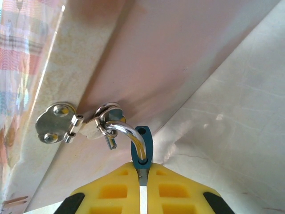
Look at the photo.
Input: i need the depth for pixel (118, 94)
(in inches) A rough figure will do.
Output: 3 in.
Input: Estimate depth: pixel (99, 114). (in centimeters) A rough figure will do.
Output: 7 cm.
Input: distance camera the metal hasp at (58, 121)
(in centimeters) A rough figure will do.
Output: 6 cm.
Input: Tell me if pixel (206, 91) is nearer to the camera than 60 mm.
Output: No.
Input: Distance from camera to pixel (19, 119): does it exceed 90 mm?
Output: No.
